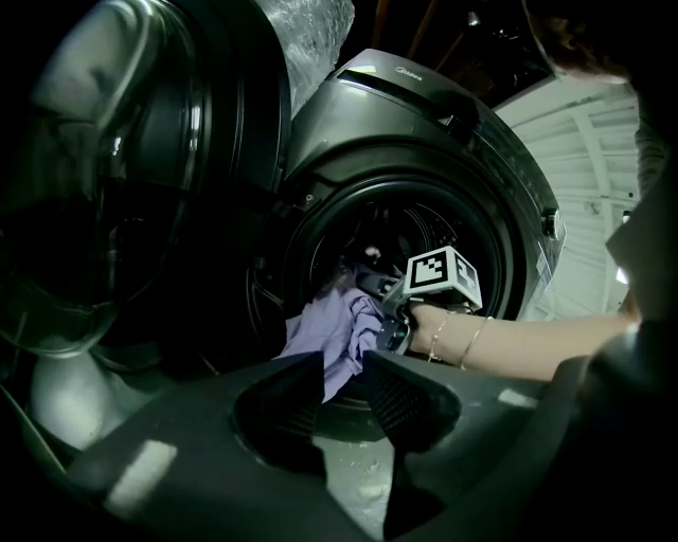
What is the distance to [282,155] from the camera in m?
0.142

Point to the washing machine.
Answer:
(424, 127)

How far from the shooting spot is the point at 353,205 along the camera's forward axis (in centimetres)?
20.7

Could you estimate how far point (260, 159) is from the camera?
12.8 cm

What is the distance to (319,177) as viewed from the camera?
19.6 centimetres

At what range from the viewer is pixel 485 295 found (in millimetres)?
229

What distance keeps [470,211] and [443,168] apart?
74 millimetres

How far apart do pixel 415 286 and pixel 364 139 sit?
20.0 cm

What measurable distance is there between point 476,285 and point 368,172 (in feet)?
0.686

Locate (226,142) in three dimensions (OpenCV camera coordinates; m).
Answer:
(-0.100, -0.117, 0.098)

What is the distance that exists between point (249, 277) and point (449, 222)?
362 mm

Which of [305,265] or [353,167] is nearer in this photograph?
[353,167]

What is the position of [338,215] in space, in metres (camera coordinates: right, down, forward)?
(-0.003, -0.082, 0.213)

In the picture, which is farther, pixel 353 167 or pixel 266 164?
pixel 353 167

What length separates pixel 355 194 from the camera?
0.200 metres

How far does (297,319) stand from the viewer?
264 mm

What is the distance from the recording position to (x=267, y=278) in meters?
0.246

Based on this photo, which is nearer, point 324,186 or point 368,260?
point 324,186
